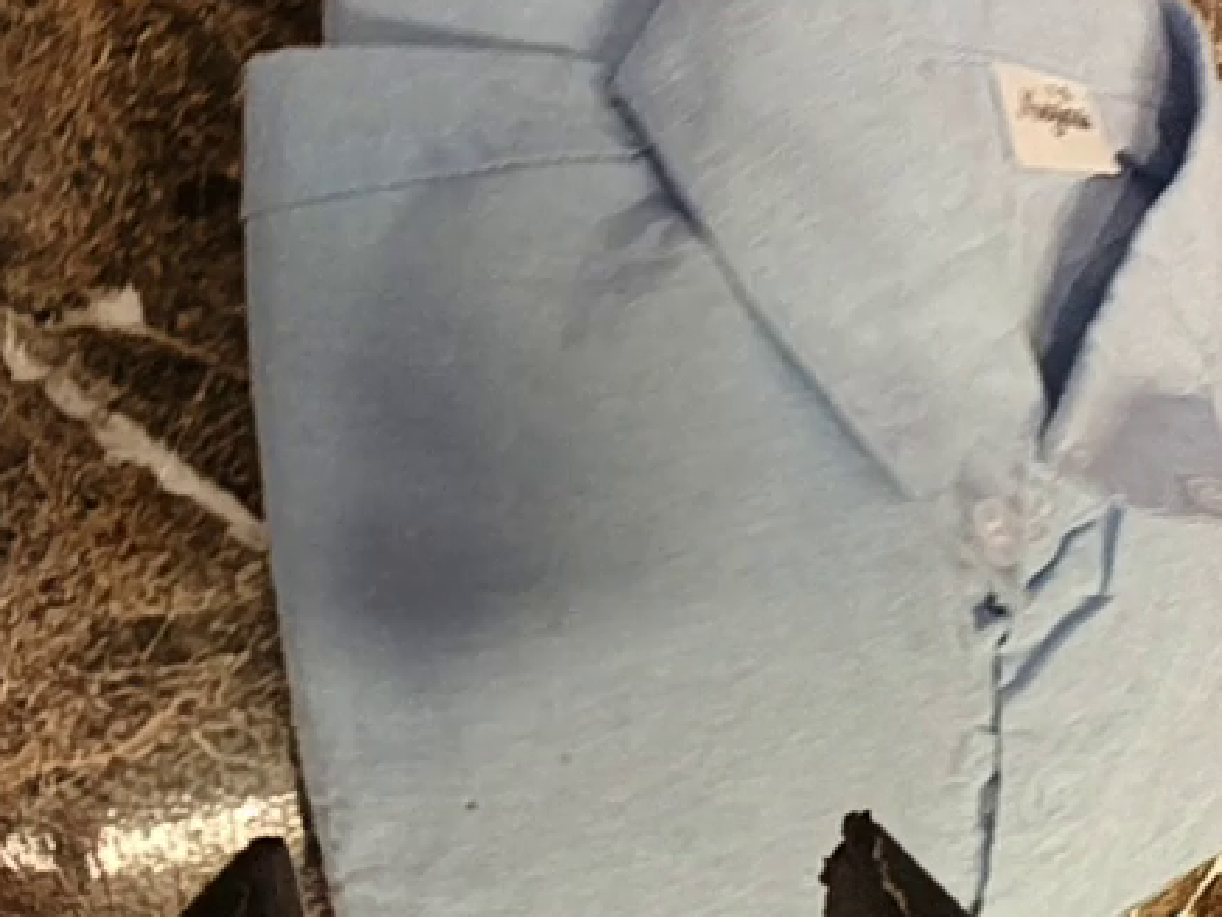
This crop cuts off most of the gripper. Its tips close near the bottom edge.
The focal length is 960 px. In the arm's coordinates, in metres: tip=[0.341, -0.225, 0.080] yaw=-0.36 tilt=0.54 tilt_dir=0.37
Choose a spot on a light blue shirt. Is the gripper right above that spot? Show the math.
Light blue shirt: pixel (766, 464)
Where the gripper would land: (460, 751)
Error right in the image ≈ 0.046 m
Error up in the image ≈ 0.038 m
Image right, in the arm's axes = (cos(yaw), sin(yaw)) = (cos(-0.36), sin(-0.36)) = (0.936, -0.352)
Image up, in the arm's axes = (-sin(yaw), cos(yaw)) = (0.352, 0.936)
Move = error right · image right + error up · image up = 0.046 · (0.936, -0.352) + 0.038 · (0.352, 0.936) = (0.056, 0.019) m
New position = tip + move = (0.341, -0.225) + (0.056, 0.019) = (0.397, -0.206) m
Length of the move = √(0.056² + 0.019²) = 0.059 m
Lined up (within 0.02 m)? 0.059 ≥ 0.02, so no
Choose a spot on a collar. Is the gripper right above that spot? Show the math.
Collar: pixel (802, 85)
Where the gripper would land: (460, 751)
Error right in the image ≈ 0.053 m
Error up in the image ≈ 0.093 m
Image right, in the arm's axes = (cos(yaw), sin(yaw)) = (cos(-0.36), sin(-0.36)) = (0.936, -0.352)
Image up, in the arm's axes = (-sin(yaw), cos(yaw)) = (0.352, 0.936)
Move = error right · image right + error up · image up = 0.053 · (0.936, -0.352) + 0.093 · (0.352, 0.936) = (0.082, 0.068) m
New position = tip + move = (0.341, -0.225) + (0.082, 0.068) = (0.423, -0.157) m
Length of the move = √(0.082² + 0.068²) = 0.107 m
Lined up (within 0.02 m)? 0.107 ≥ 0.02, so no
